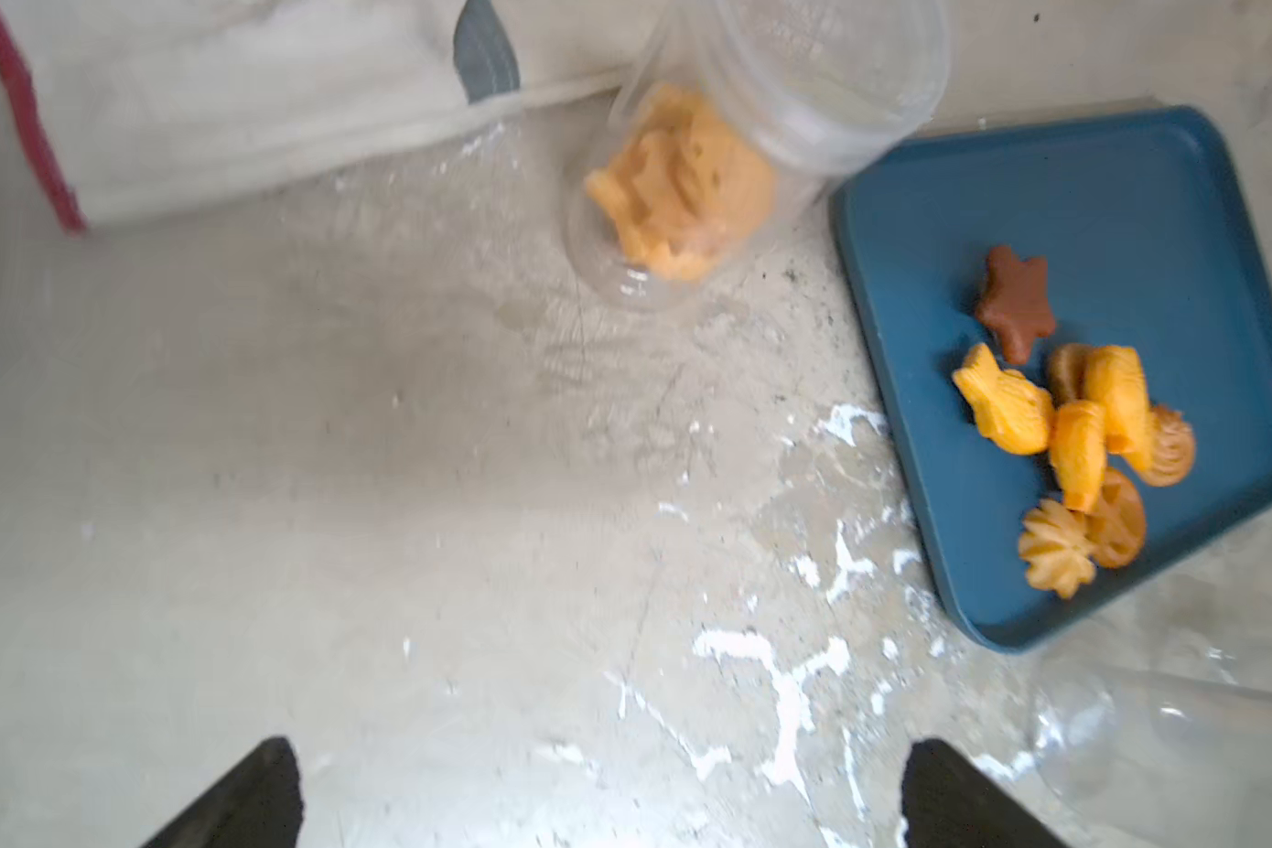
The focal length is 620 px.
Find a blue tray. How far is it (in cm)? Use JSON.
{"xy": [1109, 201], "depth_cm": 34.6}
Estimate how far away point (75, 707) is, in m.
0.17
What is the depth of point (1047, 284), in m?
0.32
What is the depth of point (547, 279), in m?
0.23
